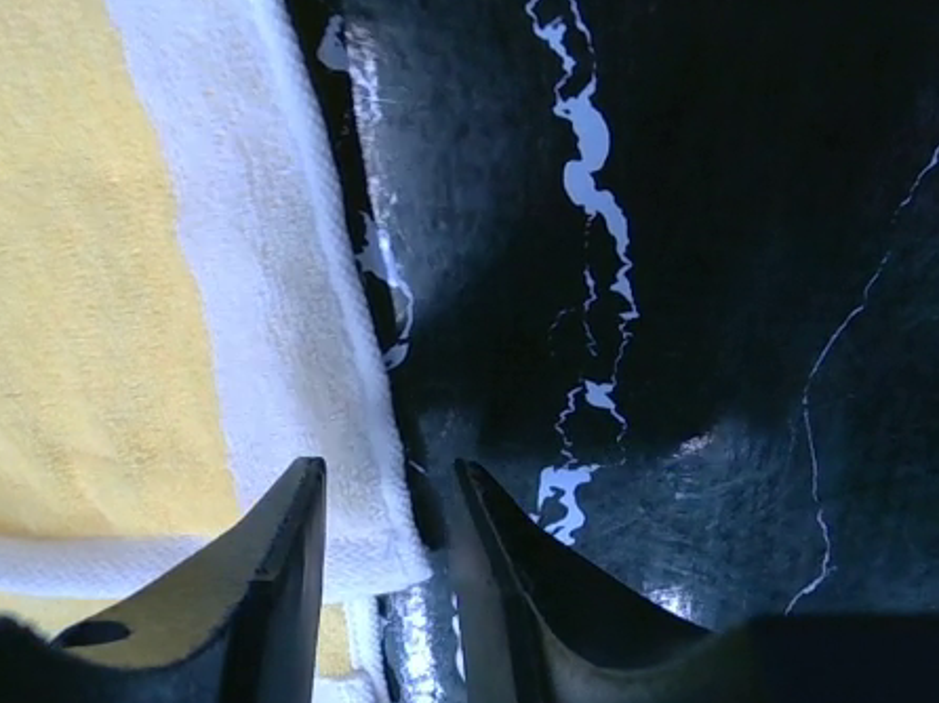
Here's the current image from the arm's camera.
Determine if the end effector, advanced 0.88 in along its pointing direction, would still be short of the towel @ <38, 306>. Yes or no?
yes
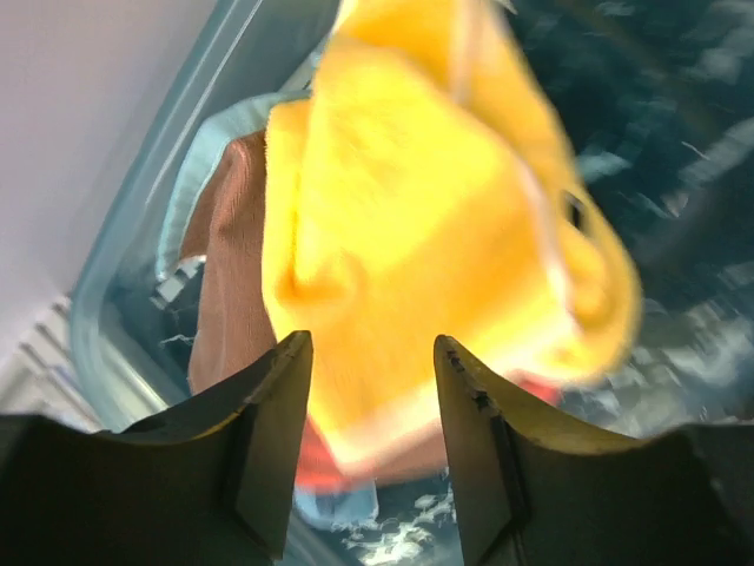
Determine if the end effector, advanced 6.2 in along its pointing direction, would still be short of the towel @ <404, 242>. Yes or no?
no
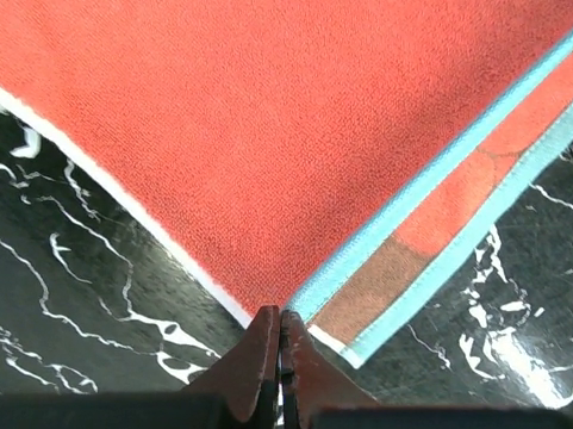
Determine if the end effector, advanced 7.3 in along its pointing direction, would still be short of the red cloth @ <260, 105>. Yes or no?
no
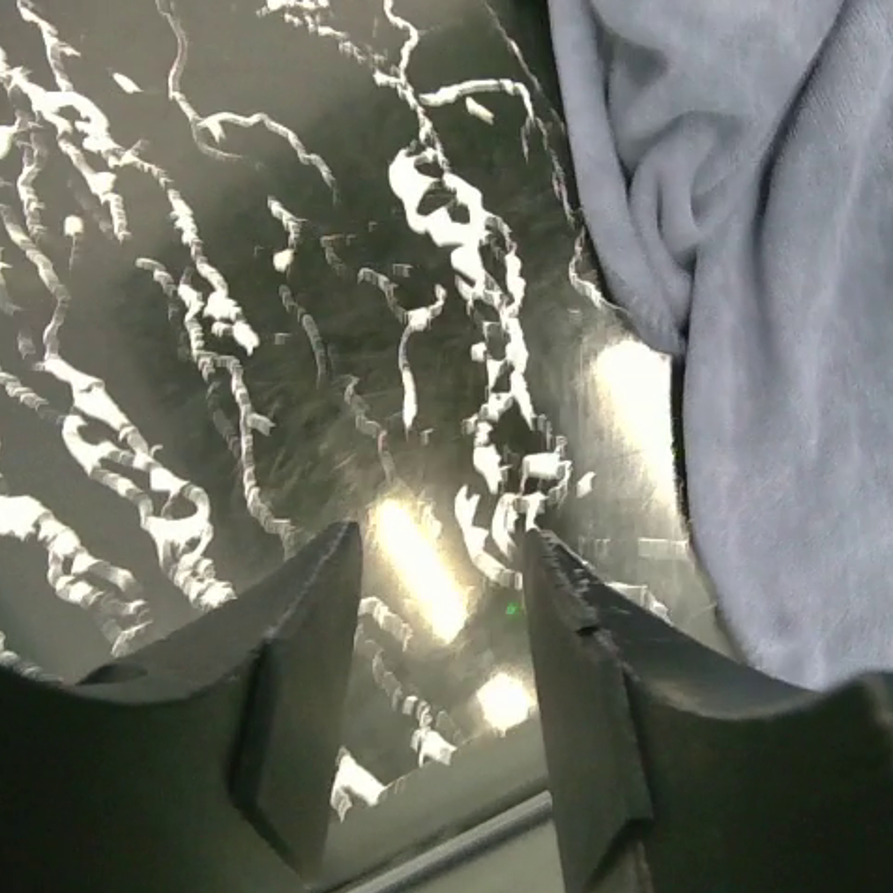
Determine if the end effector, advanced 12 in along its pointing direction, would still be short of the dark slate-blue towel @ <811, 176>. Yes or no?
no
